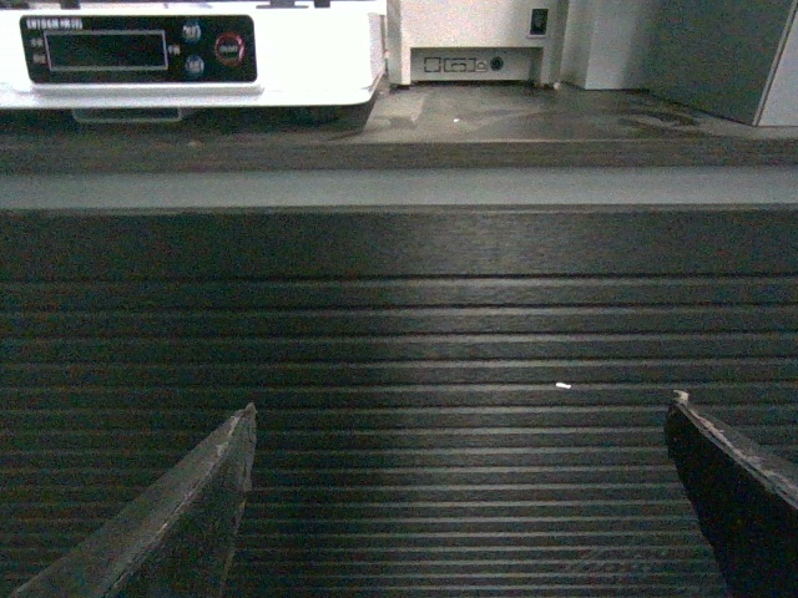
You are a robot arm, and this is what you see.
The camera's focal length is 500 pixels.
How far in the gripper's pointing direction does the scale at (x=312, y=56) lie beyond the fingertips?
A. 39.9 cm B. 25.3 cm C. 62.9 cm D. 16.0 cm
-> B
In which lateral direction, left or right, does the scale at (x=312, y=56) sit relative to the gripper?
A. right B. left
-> B
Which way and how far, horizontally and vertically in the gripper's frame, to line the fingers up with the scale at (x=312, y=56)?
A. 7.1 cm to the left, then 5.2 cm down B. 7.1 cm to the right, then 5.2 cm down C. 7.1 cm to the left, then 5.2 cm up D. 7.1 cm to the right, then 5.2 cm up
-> C
